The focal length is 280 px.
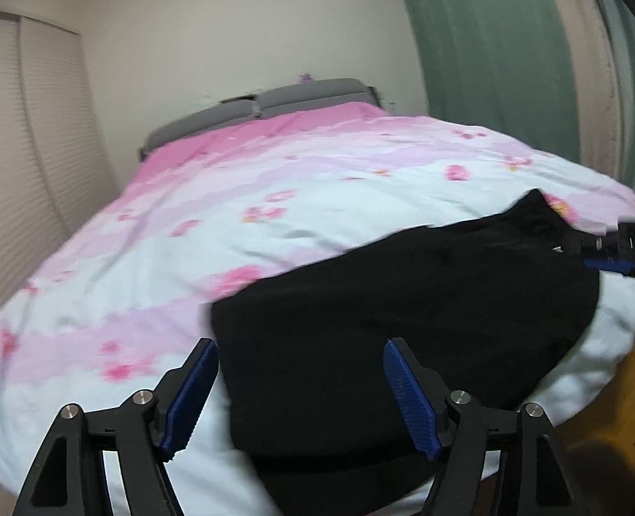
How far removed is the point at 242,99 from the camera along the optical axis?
6.080ft

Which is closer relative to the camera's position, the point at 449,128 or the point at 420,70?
the point at 449,128

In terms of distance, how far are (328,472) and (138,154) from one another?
255.1 cm

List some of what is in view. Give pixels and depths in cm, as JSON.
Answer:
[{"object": "floral duvet", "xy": [304, 197], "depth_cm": 49.2}, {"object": "pants", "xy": [417, 306], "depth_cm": 25.7}, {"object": "grey headboard", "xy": [259, 106], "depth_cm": 185.7}, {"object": "bed", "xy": [132, 279], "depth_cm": 42.3}]

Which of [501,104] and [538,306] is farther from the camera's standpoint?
[501,104]

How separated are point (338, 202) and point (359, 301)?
22.7cm

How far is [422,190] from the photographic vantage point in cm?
48.7

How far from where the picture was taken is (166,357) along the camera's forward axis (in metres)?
0.268

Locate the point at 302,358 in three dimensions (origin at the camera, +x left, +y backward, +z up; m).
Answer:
(0.013, -0.237, -0.089)

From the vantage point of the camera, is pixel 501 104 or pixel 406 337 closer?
pixel 406 337

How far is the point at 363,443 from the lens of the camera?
0.547 feet

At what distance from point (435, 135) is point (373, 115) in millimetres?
779

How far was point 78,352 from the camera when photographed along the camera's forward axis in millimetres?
272

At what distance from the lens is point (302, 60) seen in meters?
1.927

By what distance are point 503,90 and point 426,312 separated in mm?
1991

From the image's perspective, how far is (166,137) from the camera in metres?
1.711

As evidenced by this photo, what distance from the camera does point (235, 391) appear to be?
0.222 meters

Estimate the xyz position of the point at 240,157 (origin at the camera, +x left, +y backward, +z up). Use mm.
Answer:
(294, -1007, 395)
